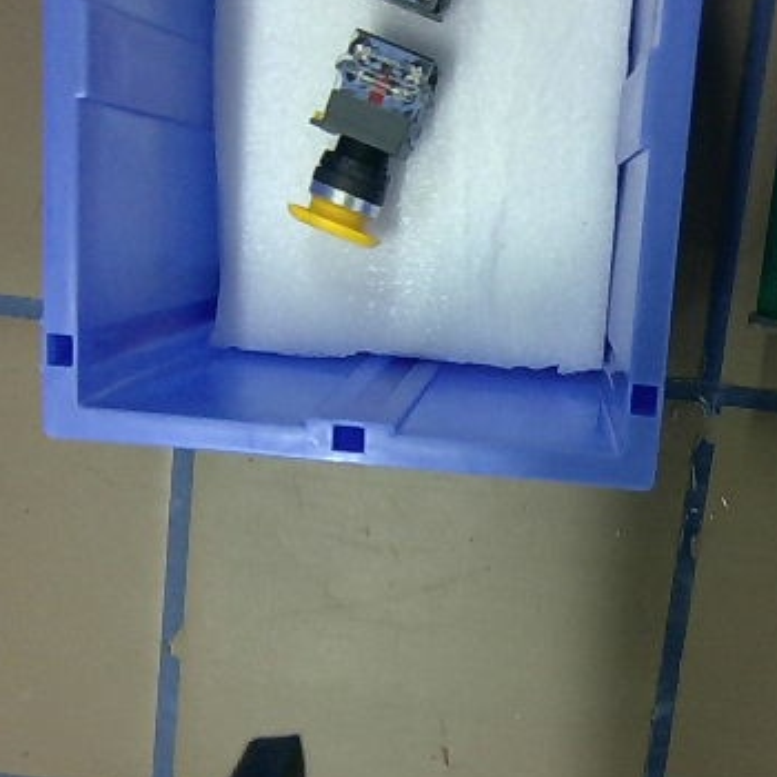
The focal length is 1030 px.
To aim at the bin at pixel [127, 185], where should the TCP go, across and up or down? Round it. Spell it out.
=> Left by sixteen centimetres and up by ten centimetres
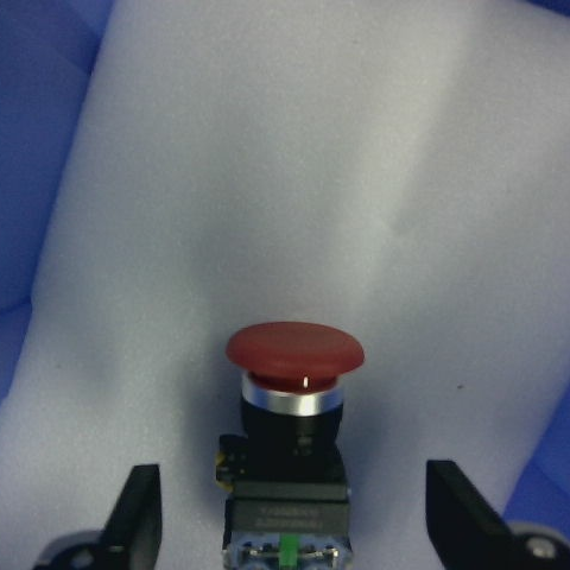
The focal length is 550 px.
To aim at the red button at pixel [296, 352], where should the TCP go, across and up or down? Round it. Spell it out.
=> Right by zero centimetres and up by four centimetres
